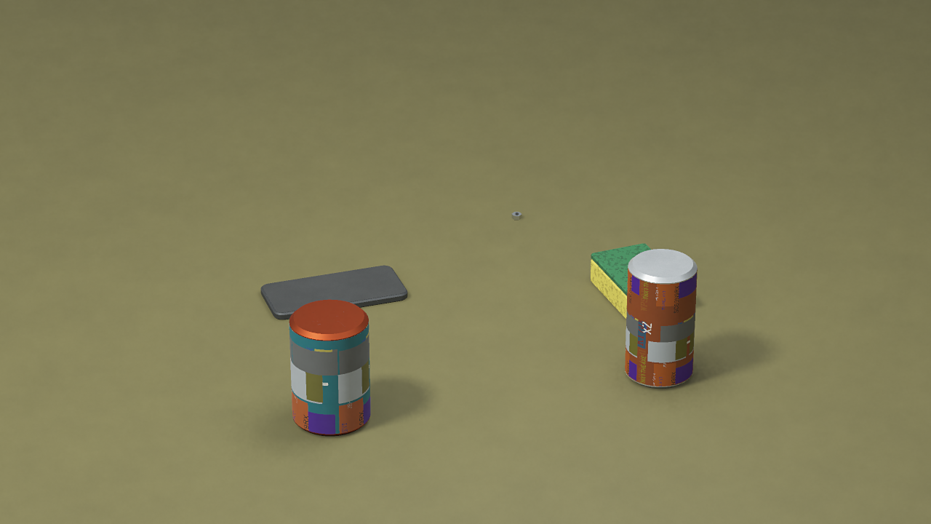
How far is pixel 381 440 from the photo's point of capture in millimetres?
2576

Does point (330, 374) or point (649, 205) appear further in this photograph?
point (649, 205)

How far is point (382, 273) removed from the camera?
2.850 metres

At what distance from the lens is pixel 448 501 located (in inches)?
97.80

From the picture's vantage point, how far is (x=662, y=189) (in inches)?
119.65

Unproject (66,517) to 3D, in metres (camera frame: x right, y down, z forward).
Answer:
(-0.357, 0.228, 2.462)

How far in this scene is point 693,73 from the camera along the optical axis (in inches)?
130.53

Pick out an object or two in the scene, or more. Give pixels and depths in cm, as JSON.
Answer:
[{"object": "can", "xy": [660, 318], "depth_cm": 261.8}]

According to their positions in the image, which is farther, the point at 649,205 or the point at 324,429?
the point at 649,205

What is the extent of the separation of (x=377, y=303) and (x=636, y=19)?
0.802 meters

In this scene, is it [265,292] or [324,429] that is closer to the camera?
[324,429]

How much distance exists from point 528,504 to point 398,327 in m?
0.348

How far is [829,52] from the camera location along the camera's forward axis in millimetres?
3371

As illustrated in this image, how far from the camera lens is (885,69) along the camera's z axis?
3324mm

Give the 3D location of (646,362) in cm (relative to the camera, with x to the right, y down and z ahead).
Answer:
(17.4, 9.6, 264.5)

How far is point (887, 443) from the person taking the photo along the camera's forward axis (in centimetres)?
257.1

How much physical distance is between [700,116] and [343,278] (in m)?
0.573

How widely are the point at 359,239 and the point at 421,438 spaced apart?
40.8cm
